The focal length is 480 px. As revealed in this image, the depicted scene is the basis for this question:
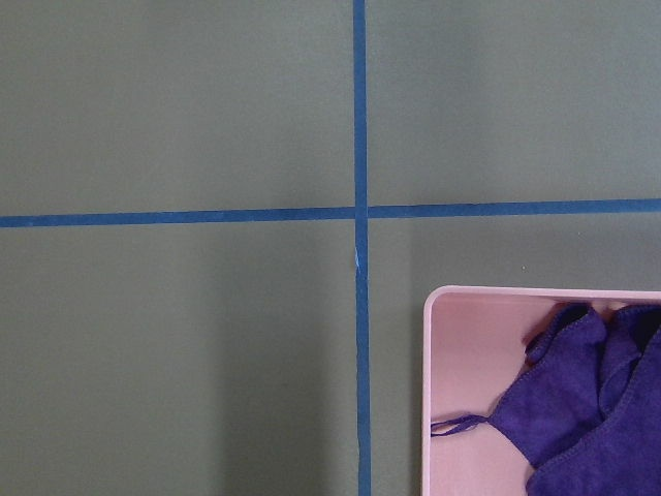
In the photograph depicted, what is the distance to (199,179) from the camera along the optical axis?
408 millimetres

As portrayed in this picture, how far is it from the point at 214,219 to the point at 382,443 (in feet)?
0.750

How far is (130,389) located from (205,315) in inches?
3.49

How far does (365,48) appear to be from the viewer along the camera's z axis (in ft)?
1.317

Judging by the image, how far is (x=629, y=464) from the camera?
1.076 feet

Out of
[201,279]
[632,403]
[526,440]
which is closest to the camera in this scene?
[632,403]

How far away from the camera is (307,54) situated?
1.331 ft

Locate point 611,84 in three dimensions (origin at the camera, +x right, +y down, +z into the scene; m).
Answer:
(0.223, -0.129, 0.379)

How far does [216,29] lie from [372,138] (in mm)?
168

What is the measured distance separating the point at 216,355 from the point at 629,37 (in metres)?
0.422

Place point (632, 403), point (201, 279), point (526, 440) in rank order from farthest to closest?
point (201, 279), point (526, 440), point (632, 403)

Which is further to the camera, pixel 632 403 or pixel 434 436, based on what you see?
pixel 434 436

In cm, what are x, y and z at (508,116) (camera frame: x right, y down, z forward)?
(14.3, -10.5, 38.5)

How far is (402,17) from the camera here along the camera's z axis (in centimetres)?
40.0

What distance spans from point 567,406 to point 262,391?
233mm

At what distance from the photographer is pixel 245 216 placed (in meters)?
0.402

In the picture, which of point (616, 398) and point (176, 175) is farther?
point (176, 175)

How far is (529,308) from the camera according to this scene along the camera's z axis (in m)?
0.370

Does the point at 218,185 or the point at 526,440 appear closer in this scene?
the point at 526,440

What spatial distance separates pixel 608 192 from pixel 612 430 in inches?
6.95

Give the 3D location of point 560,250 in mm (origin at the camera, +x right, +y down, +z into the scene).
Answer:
(179, 3, 375)

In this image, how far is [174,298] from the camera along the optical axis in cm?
40.3

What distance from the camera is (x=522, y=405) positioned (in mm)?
360
